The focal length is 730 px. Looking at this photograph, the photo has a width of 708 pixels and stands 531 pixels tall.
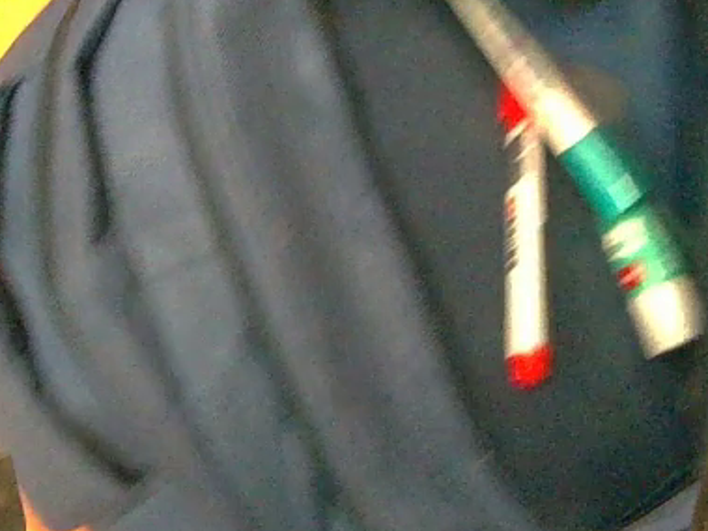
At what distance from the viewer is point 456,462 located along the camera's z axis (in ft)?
0.664

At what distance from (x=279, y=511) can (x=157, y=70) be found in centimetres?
13.2

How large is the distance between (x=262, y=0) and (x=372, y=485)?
5.64 inches

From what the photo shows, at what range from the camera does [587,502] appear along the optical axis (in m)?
0.229

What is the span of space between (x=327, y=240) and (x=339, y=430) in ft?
0.171

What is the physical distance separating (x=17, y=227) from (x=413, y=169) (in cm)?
12.4

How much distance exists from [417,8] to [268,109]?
7.4cm

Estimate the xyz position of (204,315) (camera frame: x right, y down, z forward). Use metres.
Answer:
(-0.042, 0.014, 0.205)

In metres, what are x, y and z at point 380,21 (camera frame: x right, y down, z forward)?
(0.009, -0.080, 0.238)

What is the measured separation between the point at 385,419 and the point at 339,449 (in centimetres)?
1.5

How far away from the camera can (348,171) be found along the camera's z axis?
211 millimetres

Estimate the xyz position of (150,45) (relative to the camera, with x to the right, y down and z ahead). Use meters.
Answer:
(-0.061, -0.065, 0.215)

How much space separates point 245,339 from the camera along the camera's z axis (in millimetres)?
206

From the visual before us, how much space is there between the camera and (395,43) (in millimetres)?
239

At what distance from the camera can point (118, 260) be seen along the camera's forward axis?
210 mm

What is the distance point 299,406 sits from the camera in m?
0.203

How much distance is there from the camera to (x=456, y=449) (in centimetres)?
20.2

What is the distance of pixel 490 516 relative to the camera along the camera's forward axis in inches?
8.07
